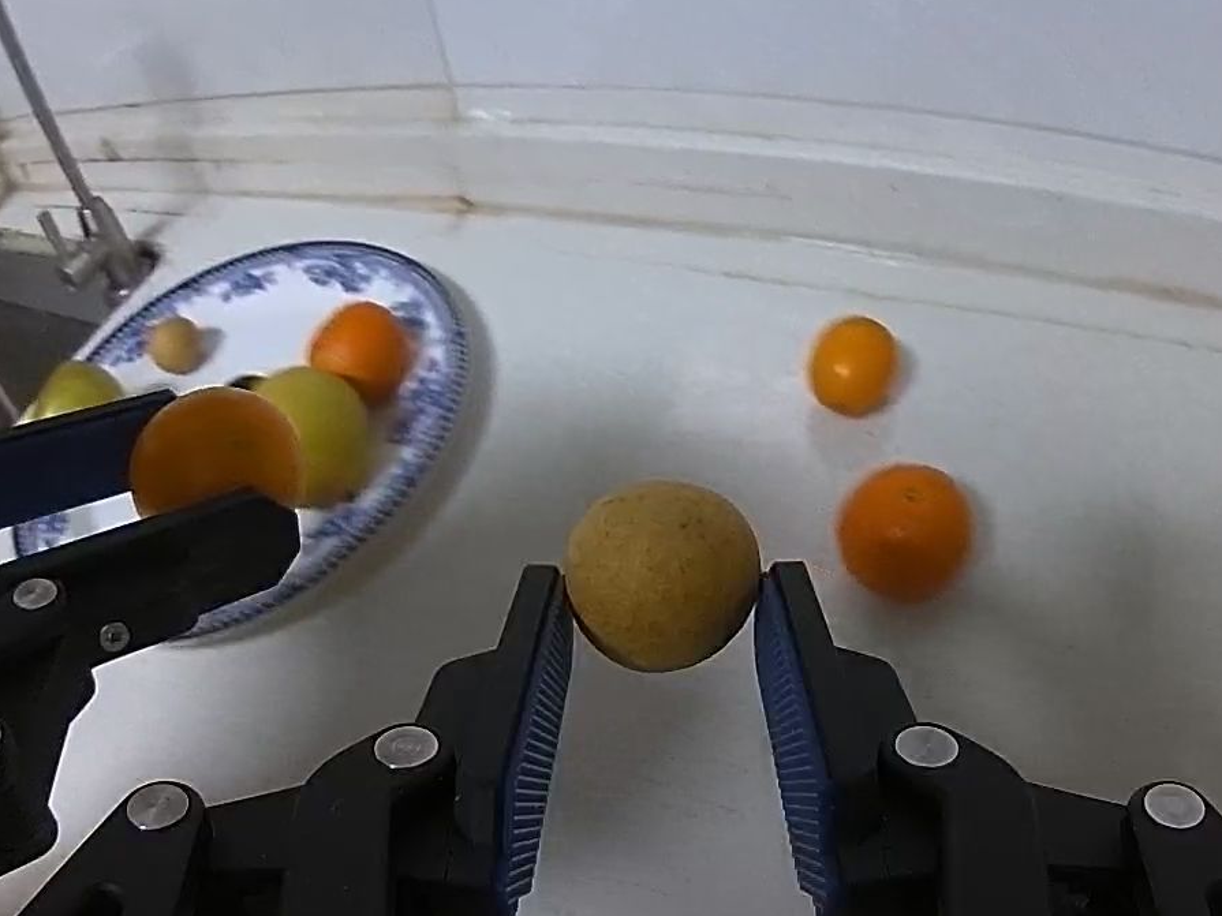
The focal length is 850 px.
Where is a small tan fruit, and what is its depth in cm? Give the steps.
Location: (661, 565)
Edges: (572, 605), (757, 543)
Size in pixels = √((757 - 572)² + (605 - 543)²) = 195 px
Physical size ≈ 2.7 cm
Distance from the camera = focal length · physical size / size in pixels = 850 · 2.7 / 195 = 11.8 cm
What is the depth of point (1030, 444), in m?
0.275
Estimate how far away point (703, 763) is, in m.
0.210
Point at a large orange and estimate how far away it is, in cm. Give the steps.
Location: (904, 522)
Edges: (857, 580), (954, 482)
Size in pixels = √((954 - 857)² + (580 - 482)²) = 138 px
Physical size ≈ 3.9 cm
Distance from the camera = focal length · physical size / size in pixels = 850 · 3.9 / 138 = 24.0 cm
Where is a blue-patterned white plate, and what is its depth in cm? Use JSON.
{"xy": [258, 306], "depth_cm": 37.2}
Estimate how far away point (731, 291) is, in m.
0.351
